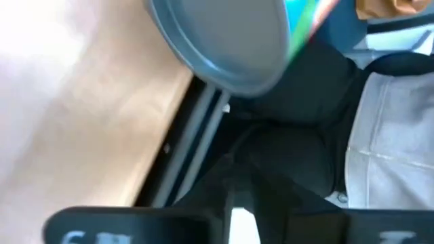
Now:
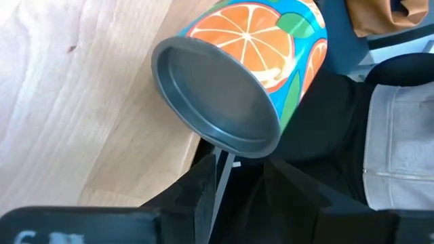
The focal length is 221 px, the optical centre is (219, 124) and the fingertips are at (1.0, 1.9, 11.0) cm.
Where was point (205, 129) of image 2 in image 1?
[197, 62]
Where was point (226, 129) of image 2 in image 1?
[220, 64]
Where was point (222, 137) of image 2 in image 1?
[214, 72]
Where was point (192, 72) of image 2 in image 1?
out of view
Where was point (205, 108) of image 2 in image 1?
[199, 38]
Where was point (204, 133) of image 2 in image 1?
[195, 67]
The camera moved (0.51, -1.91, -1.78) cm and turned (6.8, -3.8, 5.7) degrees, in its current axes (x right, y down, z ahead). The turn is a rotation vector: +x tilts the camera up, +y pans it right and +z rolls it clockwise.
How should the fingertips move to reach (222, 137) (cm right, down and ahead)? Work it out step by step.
Match in image 1: (214, 72)
Lens distortion: small
Without the rotation = (214, 72) rotated by (-6.8, 3.8, -5.7) degrees = (225, 99)
Shift in y = 99 - 137 = -38 px
Pixels from centre = 99 - 124 = -25 px
Depth = (focal length * move down - pixels from centre * move ahead) / shift = (221 * (-1.91) - (-25) * (-1.78)) / (-38) = (-422.11 - 44.5) / (-38) = -466.61 / (-38) = 12.3 cm
Right of the camera = (x - centre x) * depth / focal length = (222 - 219) * 12.3 / 221 = 0.2 cm
Down from the camera = (y - centre y) * depth / focal length = (137 - 124) * 12.3 / 221 = 0.7 cm
Offset = (right, down, depth) - fingertips = (0.2, 0.7, 12.3) - (1.0, 1.9, 11.0) = (-0.8, -1.2, 1.3) cm
Would the fingertips close on that exact spot? no
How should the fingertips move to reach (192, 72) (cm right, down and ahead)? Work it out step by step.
Match in image 1: out of view, so can't triangulate
Depth ~ 9.7 cm
Right of the camera = (x - centre x) * depth / focal length = (192 - 219) * 9.7 / 221 = -1.2 cm
Down from the camera = (y - centre y) * depth / focal length = (72 - 124) * 9.7 / 221 = -2.3 cm
Offset = (right, down, depth) - fingertips = (-1.2, -2.3, 9.7) - (1.0, 1.9, 11.0) = (-2.2, -4.2, -1.3) cm
Would the fingertips close on that exact spot? no
